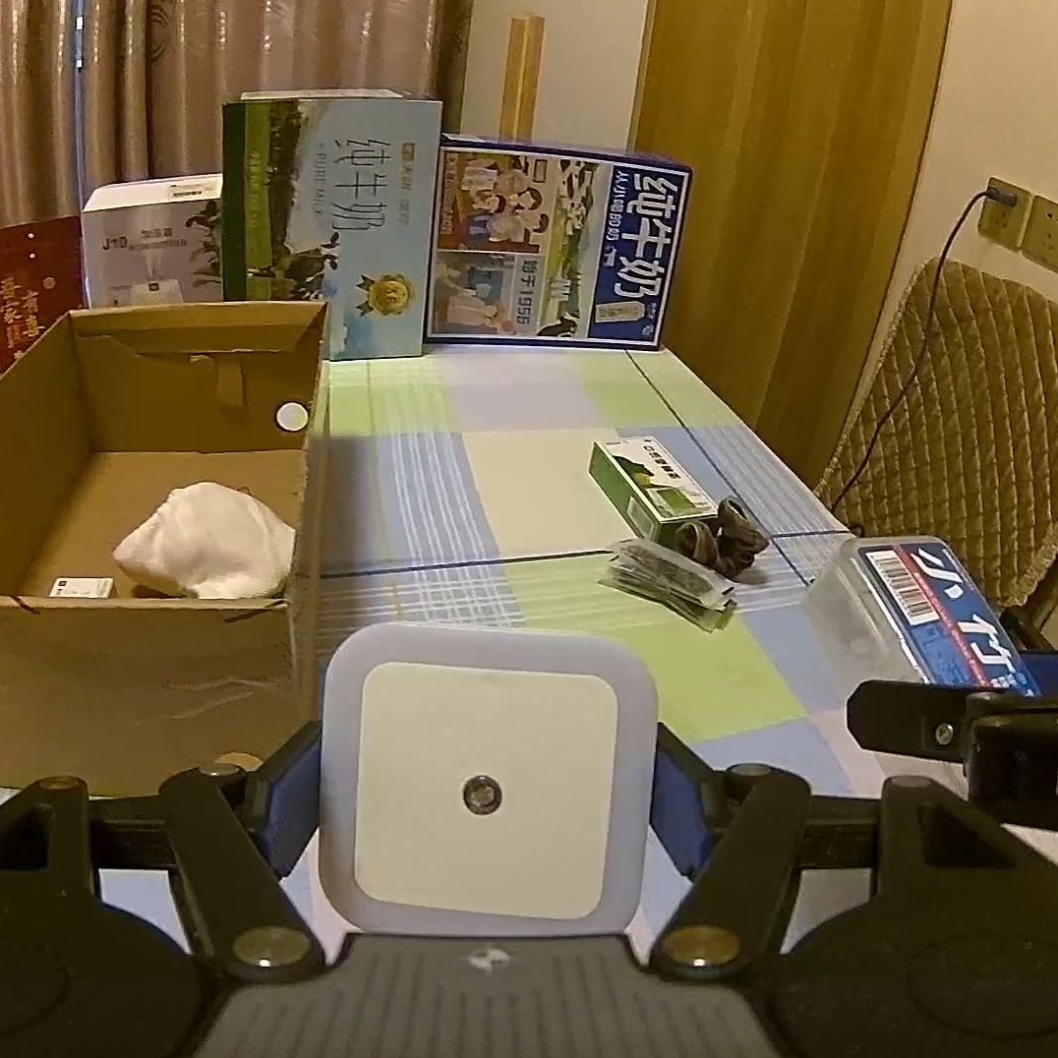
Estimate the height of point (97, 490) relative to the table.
Its height is 0 mm.

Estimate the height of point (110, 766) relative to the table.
It's 33 mm up.

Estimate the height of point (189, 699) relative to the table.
Its height is 84 mm.

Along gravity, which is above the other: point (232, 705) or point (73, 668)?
Point (73, 668) is higher.

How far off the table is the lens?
It's 314 mm up.

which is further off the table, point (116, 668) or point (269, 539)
Point (116, 668) is higher.

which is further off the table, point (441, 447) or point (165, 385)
Point (165, 385) is higher.

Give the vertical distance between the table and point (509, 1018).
Its height is 253 mm.

